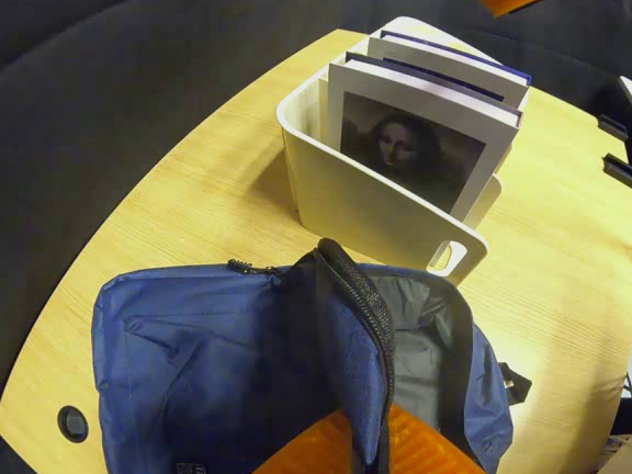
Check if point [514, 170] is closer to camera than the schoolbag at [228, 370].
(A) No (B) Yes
(A)
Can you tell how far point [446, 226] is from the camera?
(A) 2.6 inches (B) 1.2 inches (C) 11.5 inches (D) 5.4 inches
(C)
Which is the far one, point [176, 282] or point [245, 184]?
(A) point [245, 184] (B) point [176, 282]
(A)
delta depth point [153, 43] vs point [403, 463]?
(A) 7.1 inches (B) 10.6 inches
(B)
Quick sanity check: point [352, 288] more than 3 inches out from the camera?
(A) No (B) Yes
(B)
